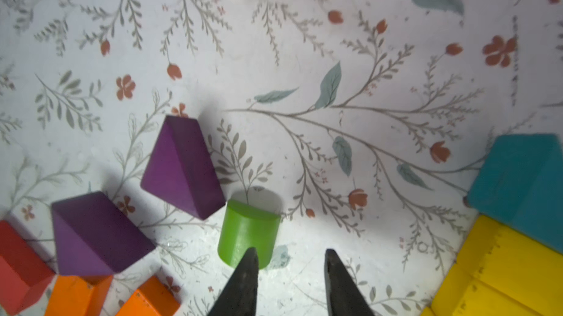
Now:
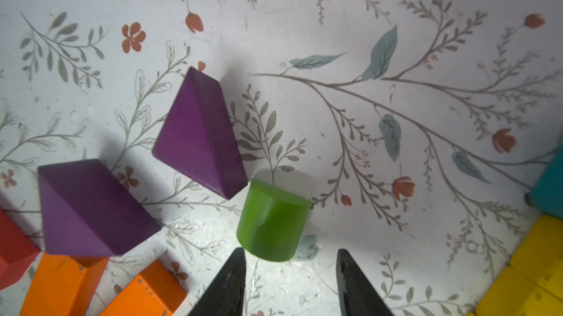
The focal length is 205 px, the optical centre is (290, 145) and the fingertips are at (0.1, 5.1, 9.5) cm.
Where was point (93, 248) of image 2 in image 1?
[98, 269]
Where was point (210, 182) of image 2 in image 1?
[187, 207]
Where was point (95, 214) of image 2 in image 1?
[99, 239]
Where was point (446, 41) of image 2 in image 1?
[382, 71]
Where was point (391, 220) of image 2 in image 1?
[350, 228]
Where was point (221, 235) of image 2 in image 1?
[207, 250]
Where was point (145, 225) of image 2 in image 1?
[142, 245]
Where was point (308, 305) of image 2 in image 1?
[285, 308]
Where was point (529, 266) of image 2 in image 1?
[468, 261]
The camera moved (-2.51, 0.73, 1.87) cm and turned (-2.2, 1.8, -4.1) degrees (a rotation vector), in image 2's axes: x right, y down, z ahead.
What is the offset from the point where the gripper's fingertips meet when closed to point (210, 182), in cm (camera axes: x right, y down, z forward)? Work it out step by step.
Match in image 1: (187, 207)
Lens distortion: small
Without the rotation = (187, 207) rotated by (2.2, -1.8, 4.1) degrees = (176, 192)
Parallax in x = 176 - 210 = -34 px
Pixels from centre = 176 - 290 = -114 px
Depth = (focal length * move right - pixels from centre * move ahead) / parallax = (205 * (-2.51) - (-114) * 1.87) / (-34) = (-514.55 - (-213.18)) / (-34) = -301.37 / (-34) = 8.9 cm
Right of the camera = (x - centre x) * depth / focal length = (210 - 290) * 8.9 / 205 = -3.5 cm
Down from the camera = (y - centre y) * depth / focal length = (182 - 145) * 8.9 / 205 = 1.6 cm
From the fingertips = (right, down, depth) - fingertips = (-3.5, 1.6, 8.9) - (0.1, 5.1, 9.5) = (-3.6, -3.5, -0.6) cm
If I closed now, would that point be between the fingertips? no
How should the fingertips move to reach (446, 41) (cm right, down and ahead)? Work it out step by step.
Match in image 1: (382, 71)
Lens distortion: small
Without the rotation = (382, 71) rotated by (2.2, -1.8, 4.1) degrees = (381, 70)
Parallax in x = 381 - 446 = -65 px
Pixels from centre = 381 - 290 = 91 px
Depth = (focal length * move right - pixels from centre * move ahead) / parallax = (205 * (-2.51) - 91 * 1.87) / (-65) = (-514.55 - 170.17) / (-65) = -684.72 / (-65) = 10.5 cm
Right of the camera ≈ 8.0 cm
Down from the camera ≈ -5.0 cm
From the fingertips = (right, down, depth) - fingertips = (8.0, -5.0, 10.5) - (0.1, 5.1, 9.5) = (7.9, -10.1, 1.0) cm
If I closed now, would that point be between the fingertips? no
